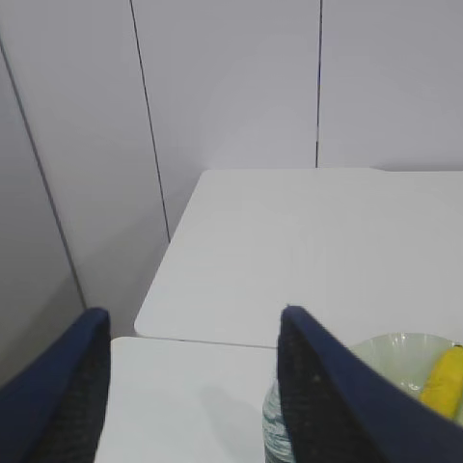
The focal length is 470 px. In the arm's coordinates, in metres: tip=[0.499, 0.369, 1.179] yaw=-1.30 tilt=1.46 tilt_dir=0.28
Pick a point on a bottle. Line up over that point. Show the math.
Bottle: at (277, 444)
Going straight down, the gripper lands: below the image
Gap right in the image ≈ 0.061 m
Gap up in the image ≈ 0.204 m
Image right, in the arm's axes = (cos(yaw), sin(yaw)) = (cos(-1.30), sin(-1.30)) = (0.267, -0.964)
Image up, in the arm's axes = (-sin(yaw), cos(yaw)) = (0.964, 0.267)
Move = gap right · image right + gap up · image up = 0.061 · (0.267, -0.964) + 0.204 · (0.964, 0.267) = (0.213, -0.004) m
Target = tip + move = (0.499, 0.369) + (0.213, -0.004) = (0.712, 0.365) m
Length of the move = √(0.213² + (-0.004)²) = 0.213 m
Already lined up (within 0.02 m)? 0.213 ≥ 0.02, so no
